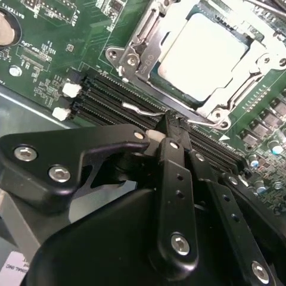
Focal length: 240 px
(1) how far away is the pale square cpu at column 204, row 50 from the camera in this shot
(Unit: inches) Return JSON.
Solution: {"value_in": 5.5}
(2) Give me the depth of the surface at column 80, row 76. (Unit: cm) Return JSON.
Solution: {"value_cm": 14.6}
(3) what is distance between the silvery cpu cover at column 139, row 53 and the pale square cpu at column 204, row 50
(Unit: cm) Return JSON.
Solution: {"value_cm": 4.0}
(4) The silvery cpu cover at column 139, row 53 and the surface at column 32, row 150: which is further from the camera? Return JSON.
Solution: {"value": "silvery cpu cover at column 139, row 53"}
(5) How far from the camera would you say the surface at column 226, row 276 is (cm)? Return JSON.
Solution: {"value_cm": 6.6}
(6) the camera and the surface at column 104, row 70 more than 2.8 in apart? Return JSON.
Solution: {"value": true}
